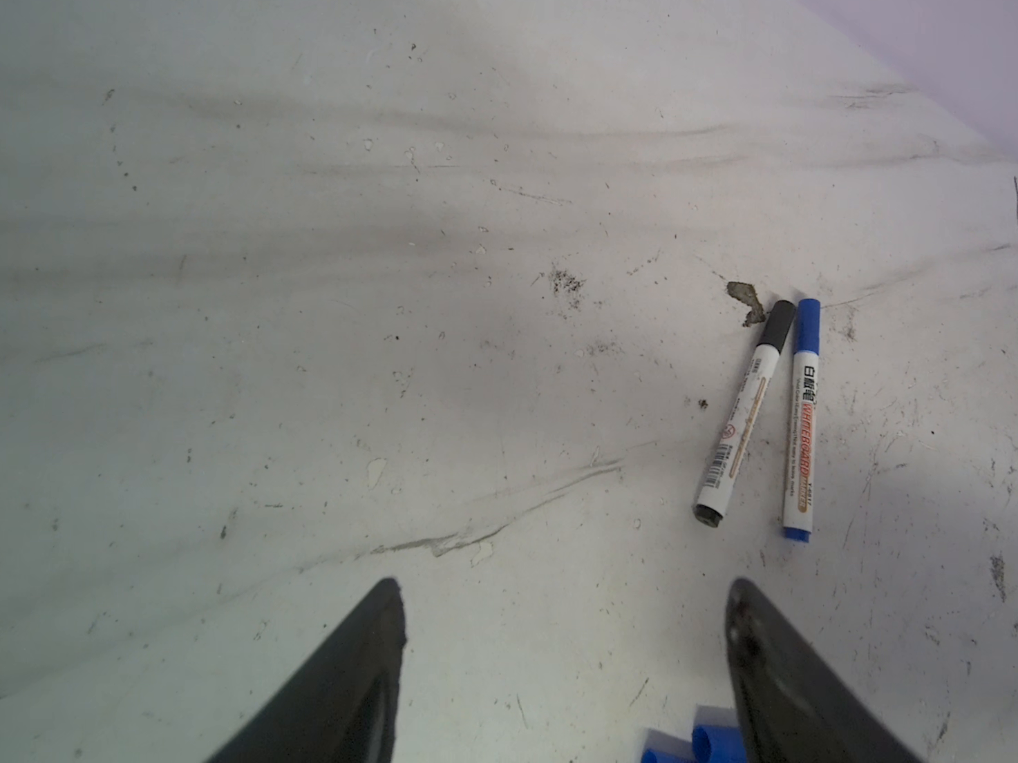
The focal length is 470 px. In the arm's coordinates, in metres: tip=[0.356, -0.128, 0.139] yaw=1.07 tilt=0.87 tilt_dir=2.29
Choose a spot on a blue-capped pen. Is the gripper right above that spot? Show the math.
Blue-capped pen: pixel (804, 422)
Spot straight below the gripper: (458, 562)
Gap right in the image ≈ 0.189 m
Gap up in the image ≈ 0.065 m
Image right, in the arm's axes = (cos(yaw), sin(yaw)) = (cos(1.07), sin(1.07)) = (0.480, 0.877)
Image up, in the arm's axes = (-sin(yaw), cos(yaw)) = (-0.877, 0.480)
Move = gap right * image right + gap up * image up = 0.189 * (0.480, 0.877) + 0.065 * (-0.877, 0.480) = (0.034, 0.197) m
New position = tip + move = (0.356, -0.128) + (0.034, 0.197) = (0.390, 0.069) m
Length of the move = sqrt(0.034^2 + 0.197^2) = 0.200 m
Lined up (within 0.02 m)? 0.200 >= 0.02, so no
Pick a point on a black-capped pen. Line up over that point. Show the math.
Black-capped pen: pixel (744, 411)
Spot straight below the gripper: (458, 562)
Gap right in the image ≈ 0.146 m
Gap up in the image ≈ 0.067 m
Image right, in the arm's axes = (cos(yaw), sin(yaw)) = (cos(1.07), sin(1.07)) = (0.480, 0.877)
Image up, in the arm's axes = (-sin(yaw), cos(yaw)) = (-0.877, 0.480)
Move = gap right * image right + gap up * image up = 0.146 * (0.480, 0.877) + 0.067 * (-0.877, 0.480) = (0.011, 0.160) m
New position = tip + move = (0.356, -0.128) + (0.011, 0.160) = (0.367, 0.032) m
Length of the move = sqrt(0.011^2 + 0.160^2) = 0.160 m
Lined up before the move (within 0.02 m)? 0.160 >= 0.02, so no
